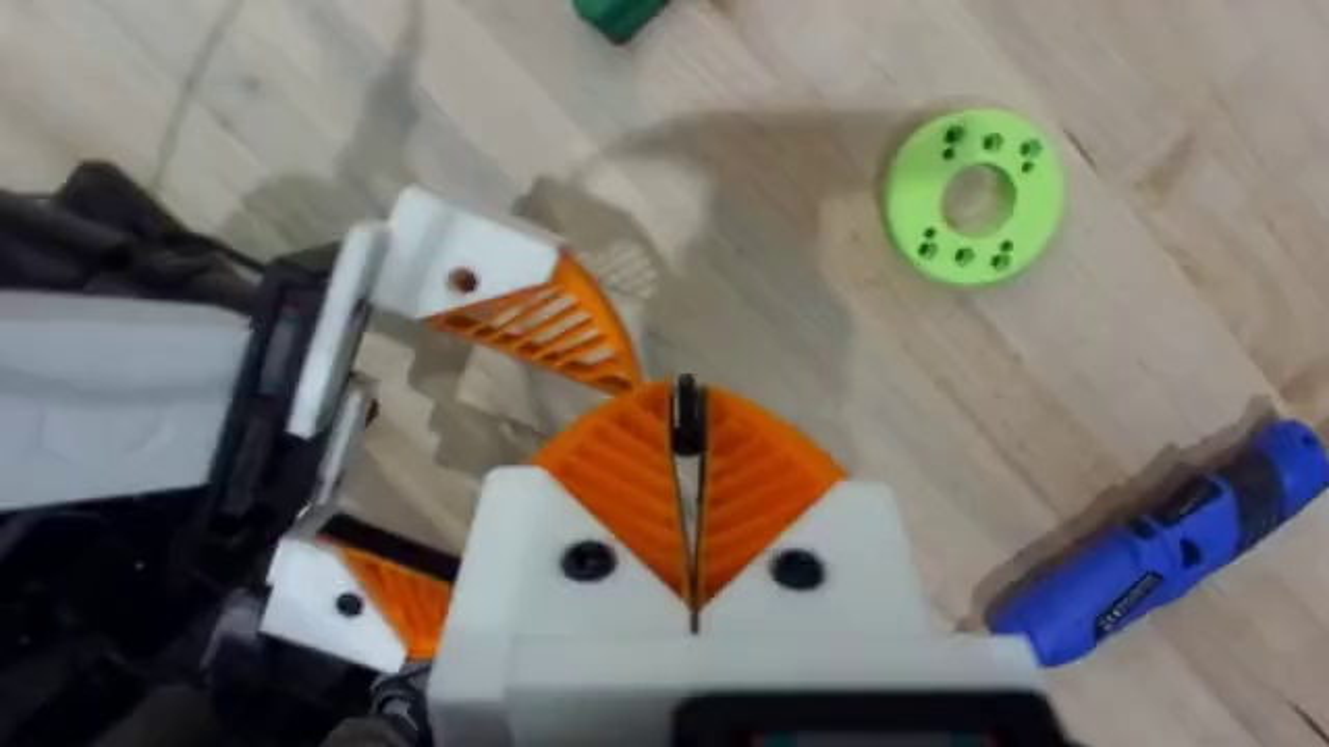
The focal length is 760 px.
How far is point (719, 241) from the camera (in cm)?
41.3
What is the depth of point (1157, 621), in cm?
46.7
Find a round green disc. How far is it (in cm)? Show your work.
Position in the image: (970, 137)
Edges: (881, 198), (1064, 198)
Span in the image = 1064 - 881 = 183 px
Physical span ≈ 9.1 cm
Distance from the camera = focal length × physical span / span in the image = 760 × 9.1 / 183 = 37.8 cm
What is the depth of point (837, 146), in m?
0.398
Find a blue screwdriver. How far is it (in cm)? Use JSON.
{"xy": [1147, 561], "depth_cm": 41.4}
